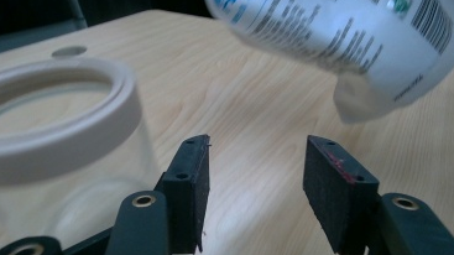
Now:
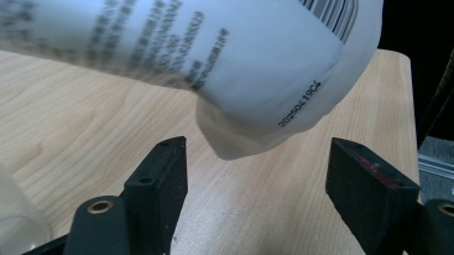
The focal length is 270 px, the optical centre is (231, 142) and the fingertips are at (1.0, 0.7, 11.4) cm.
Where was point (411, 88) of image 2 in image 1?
out of view
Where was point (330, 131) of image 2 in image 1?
[401, 124]
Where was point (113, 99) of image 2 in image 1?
[195, 93]
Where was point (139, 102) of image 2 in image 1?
[219, 96]
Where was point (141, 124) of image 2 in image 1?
[224, 116]
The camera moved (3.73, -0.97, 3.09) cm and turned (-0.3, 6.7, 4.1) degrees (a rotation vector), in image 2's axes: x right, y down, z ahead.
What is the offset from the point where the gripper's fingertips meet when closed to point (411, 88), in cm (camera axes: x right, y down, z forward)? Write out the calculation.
In image 1: out of view, so can't triangulate
Depth ≈ 27.7 cm
Right of the camera ≈ 18.7 cm
Down from the camera ≈ -5.6 cm
Offset = (right, down, depth) − fingertips = (18.7, -5.6, 27.7) − (1.0, 0.7, 11.4) = (17.7, -6.3, 16.3) cm
Is that point where the fingertips would close? no
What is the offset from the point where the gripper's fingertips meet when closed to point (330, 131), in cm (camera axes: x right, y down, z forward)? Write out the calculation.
In image 1: (401, 124)
Lens distortion: small
Without the rotation = (401, 124) rotated by (0.3, -6.7, -4.1) degrees = (358, 113)
Shift in x = 358 − 330 = 28 px
Pixels from centre = 358 − 231 = 127 px
Depth = (focal length × move right − pixels from centre × move ahead) ÷ shift = (270 × 3.73 − 127 × 3.09) ÷ 28 = (1007.1 − 392.43) ÷ 28 = 614.67 ÷ 28 = 22.0 cm
Right of the camera = (x − centre x) × depth ÷ focal length = (330 − 231) × 22.0 ÷ 270 = 8.1 cm
Down from the camera = (y − centre y) × depth ÷ focal length = (131 − 142) × 22.0 ÷ 270 = -0.9 cm
Offset = (right, down, depth) − fingertips = (8.1, -0.9, 22.0) − (1.0, 0.7, 11.4) = (7.1, -1.6, 10.6) cm
Is that point where the fingertips would close? no
